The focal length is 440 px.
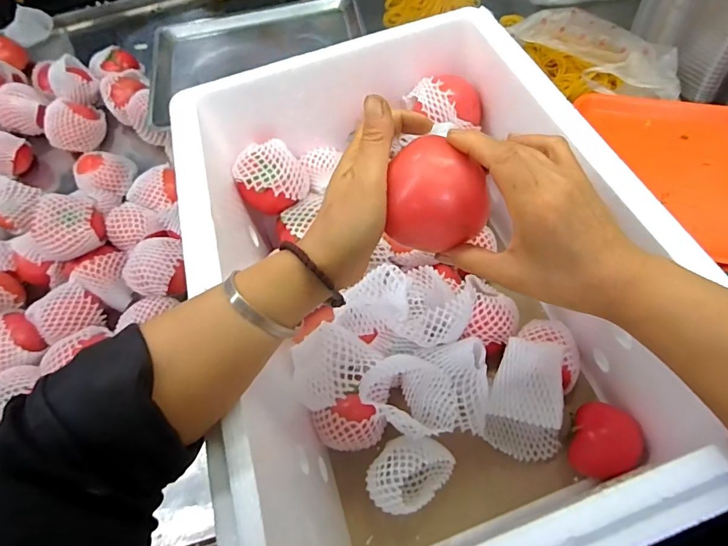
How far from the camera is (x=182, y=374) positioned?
254 mm

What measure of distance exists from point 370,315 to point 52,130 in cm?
70.6

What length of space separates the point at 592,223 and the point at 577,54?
1.765 feet

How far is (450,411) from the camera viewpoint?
0.413 m

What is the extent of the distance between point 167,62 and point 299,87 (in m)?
0.384

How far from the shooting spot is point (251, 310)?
274 millimetres

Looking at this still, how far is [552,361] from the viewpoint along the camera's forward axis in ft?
1.371

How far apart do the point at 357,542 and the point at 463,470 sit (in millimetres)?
125

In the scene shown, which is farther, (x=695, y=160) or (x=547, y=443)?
(x=695, y=160)

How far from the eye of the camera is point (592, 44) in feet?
2.093

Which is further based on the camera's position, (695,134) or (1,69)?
(1,69)

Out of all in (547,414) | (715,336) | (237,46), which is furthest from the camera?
(237,46)

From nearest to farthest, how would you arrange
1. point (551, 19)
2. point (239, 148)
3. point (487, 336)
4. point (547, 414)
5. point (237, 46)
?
1. point (547, 414)
2. point (487, 336)
3. point (239, 148)
4. point (551, 19)
5. point (237, 46)

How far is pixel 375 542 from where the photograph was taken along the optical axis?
1.425 feet

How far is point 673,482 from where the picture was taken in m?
0.219

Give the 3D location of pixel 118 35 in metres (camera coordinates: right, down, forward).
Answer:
(-0.517, -0.505, 0.991)

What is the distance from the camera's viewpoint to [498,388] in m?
0.430

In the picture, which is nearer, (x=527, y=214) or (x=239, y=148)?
(x=527, y=214)

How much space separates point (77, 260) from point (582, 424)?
67.0cm

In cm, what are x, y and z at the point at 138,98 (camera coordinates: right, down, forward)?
(-37.1, -29.0, 77.2)

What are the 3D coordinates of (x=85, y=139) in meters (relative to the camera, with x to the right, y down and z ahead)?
(-0.486, -0.235, 0.828)

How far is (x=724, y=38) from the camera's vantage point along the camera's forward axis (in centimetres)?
57.8

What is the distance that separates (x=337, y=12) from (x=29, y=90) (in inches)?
22.09
